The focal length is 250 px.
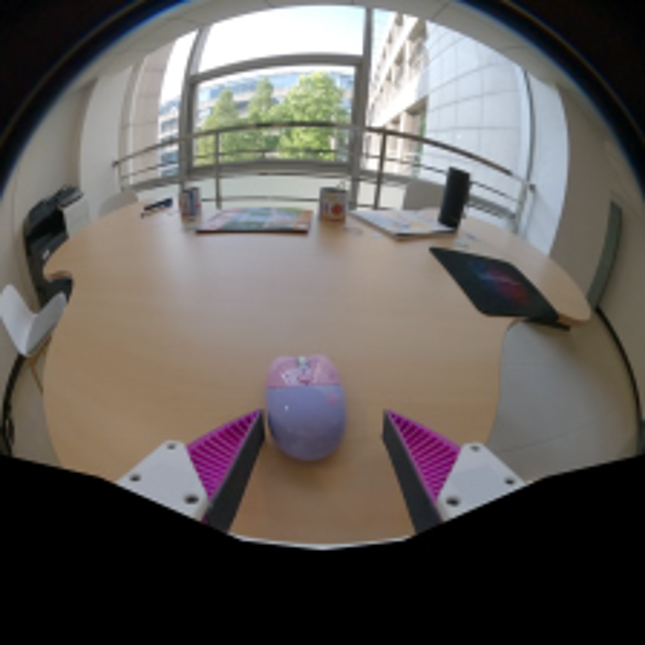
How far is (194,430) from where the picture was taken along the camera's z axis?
0.589 feet

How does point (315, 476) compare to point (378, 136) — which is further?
point (378, 136)

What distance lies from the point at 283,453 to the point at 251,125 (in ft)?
6.881

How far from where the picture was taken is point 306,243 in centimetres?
48.5

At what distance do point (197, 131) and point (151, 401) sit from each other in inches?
92.25

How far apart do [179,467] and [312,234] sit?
1.689 feet

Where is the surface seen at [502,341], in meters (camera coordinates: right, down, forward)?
(0.262, 0.029, 0.298)

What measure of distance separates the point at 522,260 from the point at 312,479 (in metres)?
0.874

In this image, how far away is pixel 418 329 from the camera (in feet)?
1.001

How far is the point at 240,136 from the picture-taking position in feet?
4.958

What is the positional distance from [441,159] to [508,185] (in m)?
0.692

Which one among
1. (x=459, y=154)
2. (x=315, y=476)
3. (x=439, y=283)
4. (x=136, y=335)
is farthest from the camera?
(x=459, y=154)

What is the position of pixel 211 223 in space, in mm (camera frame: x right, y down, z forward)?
(-282, -250, 560)

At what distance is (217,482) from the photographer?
3.06 inches

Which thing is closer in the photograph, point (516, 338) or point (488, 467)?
point (488, 467)

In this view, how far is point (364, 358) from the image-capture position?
0.860 ft

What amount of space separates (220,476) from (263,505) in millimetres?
90

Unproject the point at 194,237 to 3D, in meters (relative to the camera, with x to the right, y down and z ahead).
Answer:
(-0.294, -0.192, 0.500)

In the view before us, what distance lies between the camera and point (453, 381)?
242 mm

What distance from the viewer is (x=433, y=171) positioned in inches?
62.47

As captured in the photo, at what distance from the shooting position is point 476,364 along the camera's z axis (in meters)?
0.262

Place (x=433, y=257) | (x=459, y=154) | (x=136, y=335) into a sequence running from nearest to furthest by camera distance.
(x=136, y=335) < (x=433, y=257) < (x=459, y=154)

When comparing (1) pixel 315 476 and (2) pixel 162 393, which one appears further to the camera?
(2) pixel 162 393
